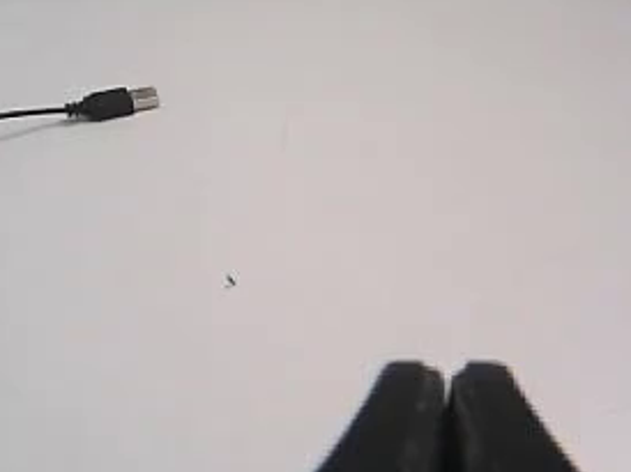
closer to camera: the point at 417,316 or the point at 153,192?
=> The point at 417,316
Check: the point at 441,249 nearer than 33 cm to camera?
=> No
What's the depth of the point at 139,263 in this frame?
=> Approximately 44.5 cm
Is the point at 519,93 nearer to the camera than the point at 164,268, or the other way round?
=> The point at 164,268
